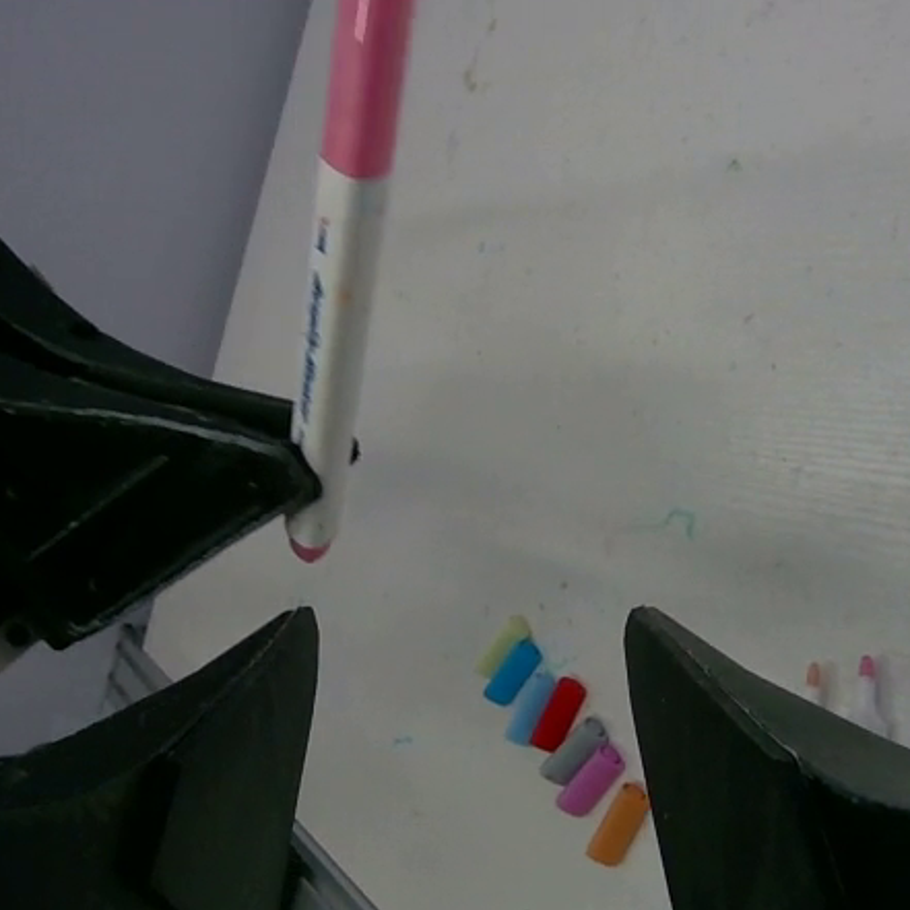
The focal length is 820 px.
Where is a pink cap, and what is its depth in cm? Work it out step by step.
Location: (372, 27)
Endpoints: (331, 76), (401, 84)
Size in pixels = √((401 − 331)² + (84 − 76)²) = 70 px
Actual size ≈ 1.1 cm
Distance from the camera = focal length × actual size / size in pixels = 820 × 1.1 / 70 = 12.9 cm
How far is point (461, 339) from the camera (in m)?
0.450
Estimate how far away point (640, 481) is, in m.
0.334
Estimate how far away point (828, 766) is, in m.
0.076
